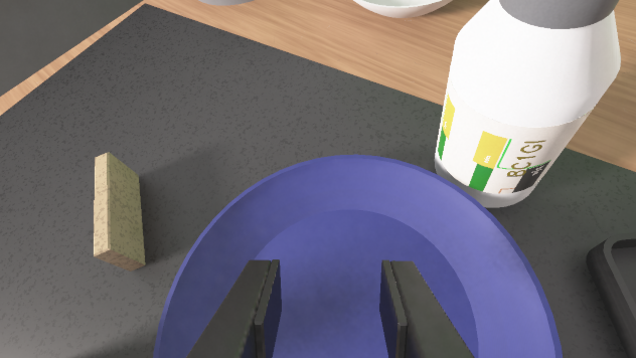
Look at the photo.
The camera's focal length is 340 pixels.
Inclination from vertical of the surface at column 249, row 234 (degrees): 61 degrees
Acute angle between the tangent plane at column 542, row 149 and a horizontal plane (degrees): 90 degrees
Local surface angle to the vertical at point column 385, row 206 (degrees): 63 degrees
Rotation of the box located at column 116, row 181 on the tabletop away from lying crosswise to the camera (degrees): 69 degrees
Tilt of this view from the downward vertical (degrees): 31 degrees
